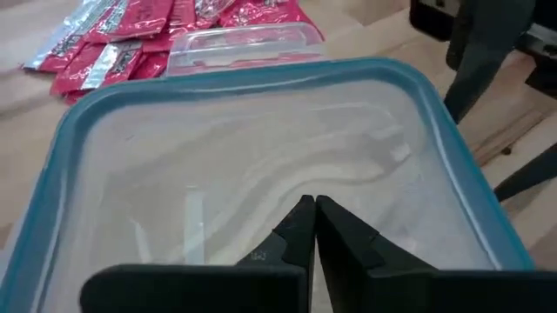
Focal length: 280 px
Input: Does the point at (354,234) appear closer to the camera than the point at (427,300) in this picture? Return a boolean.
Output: false
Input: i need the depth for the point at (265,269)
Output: Close to 3.6 cm.
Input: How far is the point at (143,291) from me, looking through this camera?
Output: The depth is 3.7 cm.
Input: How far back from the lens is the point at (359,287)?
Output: I'd estimate 5.4 cm.
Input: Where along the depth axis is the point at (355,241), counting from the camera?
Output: 6.7 cm, roughly.
